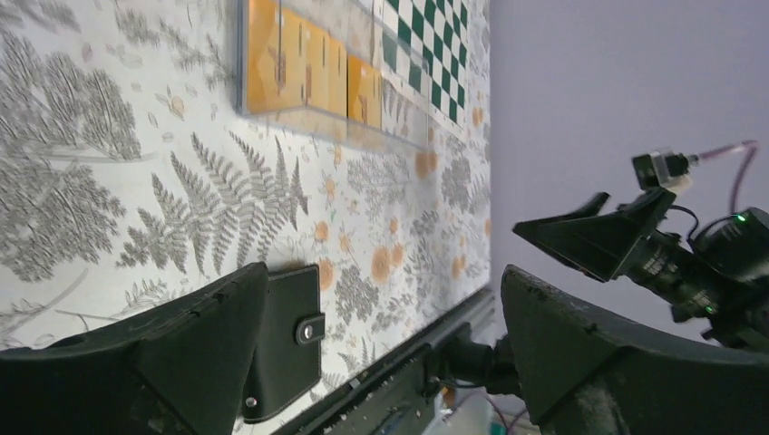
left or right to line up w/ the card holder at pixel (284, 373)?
Left

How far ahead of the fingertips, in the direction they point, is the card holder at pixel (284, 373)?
Around 2 cm

